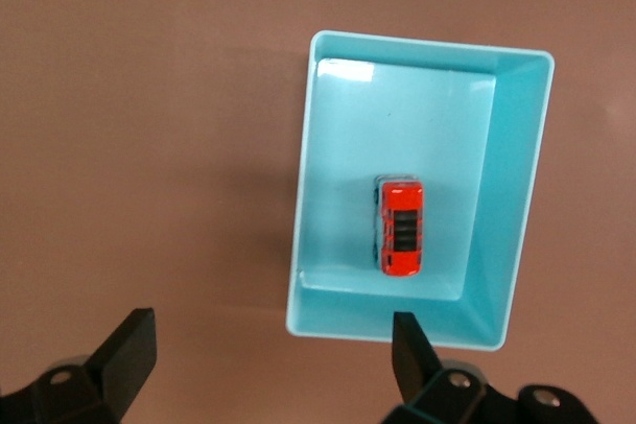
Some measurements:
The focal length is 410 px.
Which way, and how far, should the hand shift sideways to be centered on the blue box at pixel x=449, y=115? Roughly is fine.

Right by 19 cm.

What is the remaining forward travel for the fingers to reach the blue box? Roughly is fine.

35 cm.

